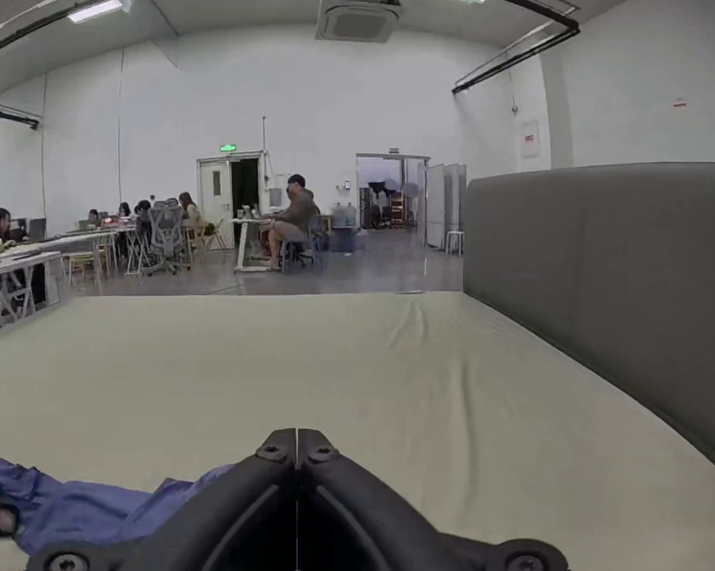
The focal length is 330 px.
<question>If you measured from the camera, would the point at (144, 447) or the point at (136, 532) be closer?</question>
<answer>point at (136, 532)</answer>
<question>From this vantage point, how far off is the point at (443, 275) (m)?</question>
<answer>4.66</answer>
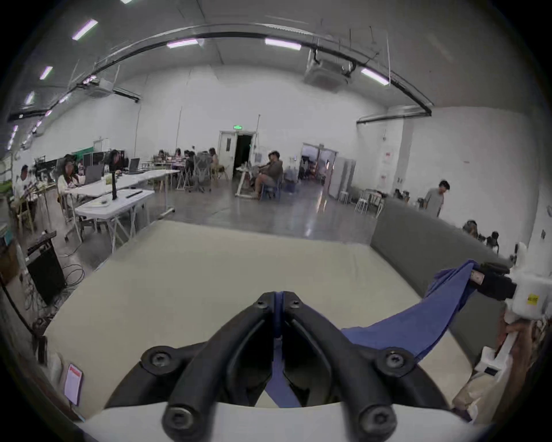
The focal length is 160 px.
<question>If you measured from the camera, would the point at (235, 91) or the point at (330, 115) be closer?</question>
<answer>point at (235, 91)</answer>
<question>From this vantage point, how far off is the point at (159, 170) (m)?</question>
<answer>2.19</answer>
